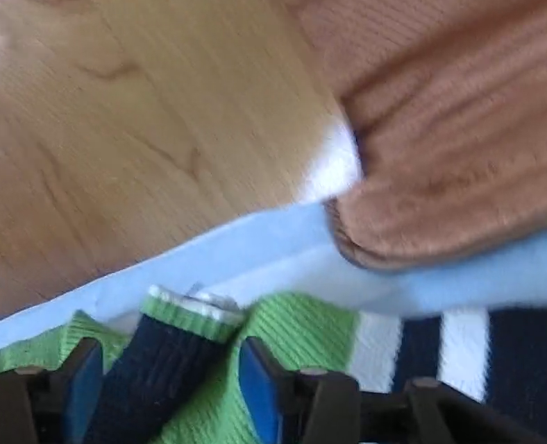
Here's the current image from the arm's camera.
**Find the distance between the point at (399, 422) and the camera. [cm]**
8.6 centimetres from the camera.

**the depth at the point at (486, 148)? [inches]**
Depth: 10.2 inches.

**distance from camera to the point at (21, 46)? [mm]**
Looks like 278 millimetres.

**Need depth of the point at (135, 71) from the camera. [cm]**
The depth is 30.0 centimetres.

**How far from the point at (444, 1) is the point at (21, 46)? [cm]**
Roughly 26.3 centimetres in a straight line.

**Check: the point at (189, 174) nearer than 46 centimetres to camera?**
Yes

